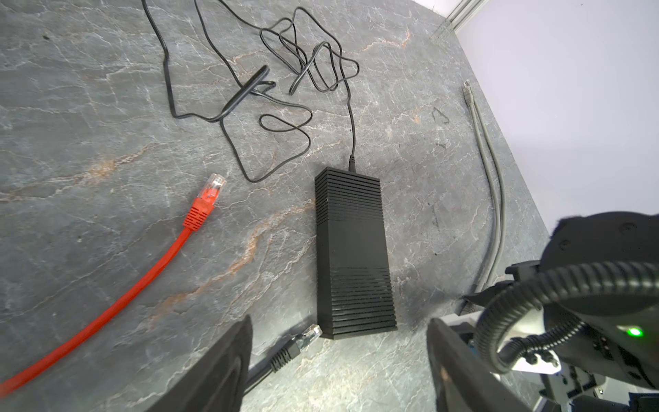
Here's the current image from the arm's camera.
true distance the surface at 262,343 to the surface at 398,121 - 31.6 cm
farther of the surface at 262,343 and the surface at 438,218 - the surface at 438,218
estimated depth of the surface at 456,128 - 43.5 cm
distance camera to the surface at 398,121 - 35.1 cm
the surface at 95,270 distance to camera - 14.5 cm
